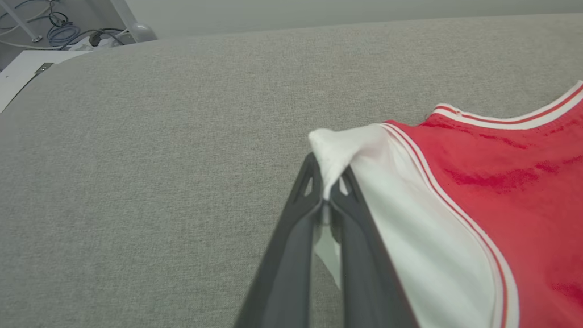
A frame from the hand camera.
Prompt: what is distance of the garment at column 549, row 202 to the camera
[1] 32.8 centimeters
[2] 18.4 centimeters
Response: [2] 18.4 centimeters

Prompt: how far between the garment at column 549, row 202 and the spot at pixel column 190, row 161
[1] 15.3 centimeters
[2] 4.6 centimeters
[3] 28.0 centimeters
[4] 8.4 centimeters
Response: [3] 28.0 centimeters

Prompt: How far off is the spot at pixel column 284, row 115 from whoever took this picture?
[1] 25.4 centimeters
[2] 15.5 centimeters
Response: [1] 25.4 centimeters

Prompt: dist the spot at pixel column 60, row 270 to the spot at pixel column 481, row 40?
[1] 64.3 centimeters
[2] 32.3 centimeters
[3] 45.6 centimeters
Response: [3] 45.6 centimeters

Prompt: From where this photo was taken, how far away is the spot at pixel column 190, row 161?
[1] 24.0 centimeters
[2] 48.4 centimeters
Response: [1] 24.0 centimeters

